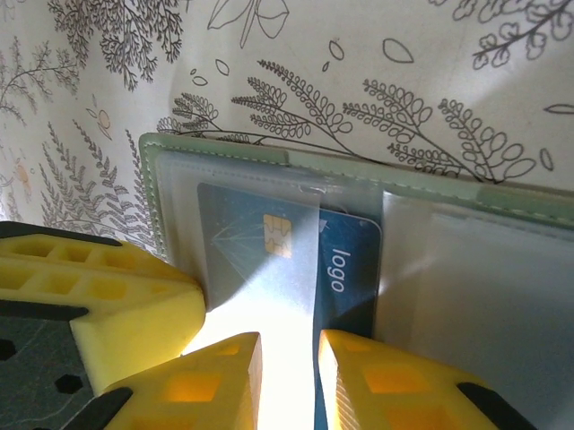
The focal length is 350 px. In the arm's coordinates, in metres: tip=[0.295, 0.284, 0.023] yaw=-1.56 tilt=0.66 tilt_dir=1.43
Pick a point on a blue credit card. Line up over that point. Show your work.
Blue credit card: at (350, 239)
Spot straight below the gripper: (307, 335)
Error right in the image: about 0.012 m
Error up in the image: about 0.032 m
Image right, in the arm's axes = (cos(yaw), sin(yaw)) = (cos(-1.56), sin(-1.56)) = (0.011, -1.000)
Image up, in the arm's axes = (-sin(yaw), cos(yaw)) = (1.000, 0.011)
Move = error right * image right + error up * image up = 0.012 * (0.011, -1.000) + 0.032 * (1.000, 0.011) = (0.032, -0.012) m
Target = tip + move = (0.295, 0.284) + (0.032, -0.012) = (0.327, 0.272) m
Distance to move = sqrt(0.032^2 + (-0.012)^2) = 0.034 m
Lined up before the move (within 0.02 m)? 0.034 >= 0.02, so no
